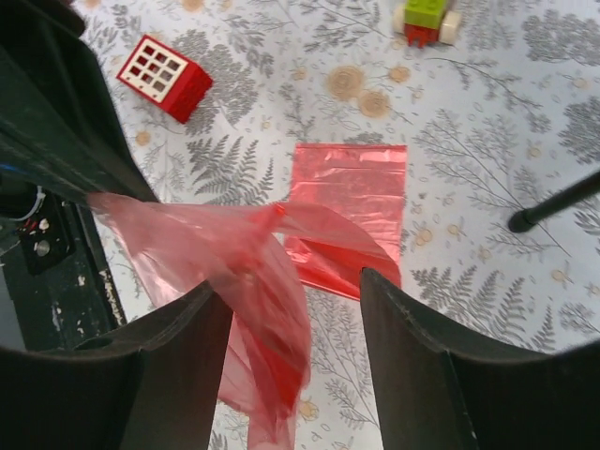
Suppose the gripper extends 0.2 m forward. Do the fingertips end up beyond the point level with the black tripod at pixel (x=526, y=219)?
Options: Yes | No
Yes
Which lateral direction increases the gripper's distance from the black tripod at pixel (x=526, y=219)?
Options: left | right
left
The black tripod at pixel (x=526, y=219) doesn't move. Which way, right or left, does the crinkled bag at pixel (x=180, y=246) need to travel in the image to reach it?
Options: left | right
right
